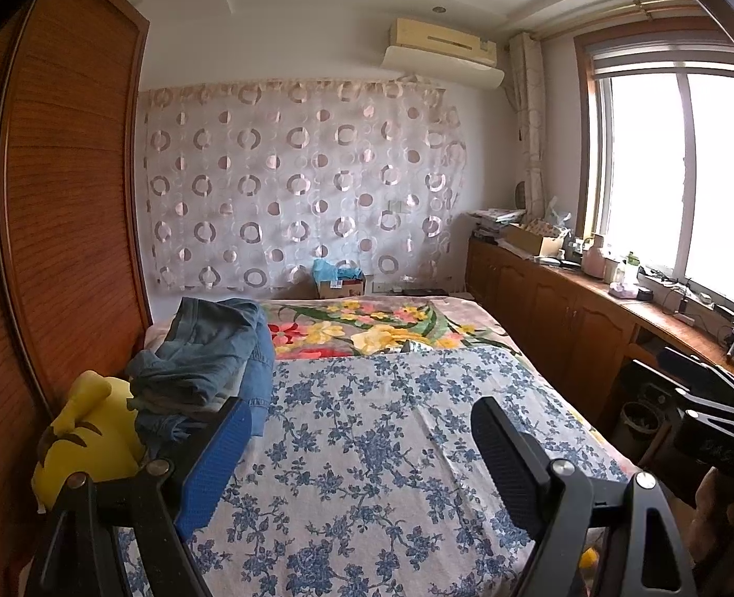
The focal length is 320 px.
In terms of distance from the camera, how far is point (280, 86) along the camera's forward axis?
1786mm

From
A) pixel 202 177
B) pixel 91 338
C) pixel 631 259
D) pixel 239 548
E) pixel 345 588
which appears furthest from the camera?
pixel 202 177

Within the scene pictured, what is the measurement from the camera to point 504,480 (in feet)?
0.261

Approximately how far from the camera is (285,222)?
2.111m

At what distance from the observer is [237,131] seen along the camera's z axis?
182.6 cm

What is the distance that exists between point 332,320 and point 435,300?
612 millimetres

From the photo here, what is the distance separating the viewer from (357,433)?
16.98 inches

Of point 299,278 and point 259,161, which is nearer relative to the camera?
point 259,161

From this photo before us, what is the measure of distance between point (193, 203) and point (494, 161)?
2.254 meters

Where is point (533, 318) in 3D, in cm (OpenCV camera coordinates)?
(100.8, 10.8, 176.7)

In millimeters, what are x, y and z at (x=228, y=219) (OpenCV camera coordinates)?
(-929, -550, 2008)

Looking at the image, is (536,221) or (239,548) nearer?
(239,548)

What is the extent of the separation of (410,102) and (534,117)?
0.909 metres

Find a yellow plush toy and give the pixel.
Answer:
[87, 438]

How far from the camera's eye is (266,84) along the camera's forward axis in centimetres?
176.1

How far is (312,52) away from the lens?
1.742 m

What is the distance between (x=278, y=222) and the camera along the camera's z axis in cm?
209.9

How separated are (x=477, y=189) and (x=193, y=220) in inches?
82.33
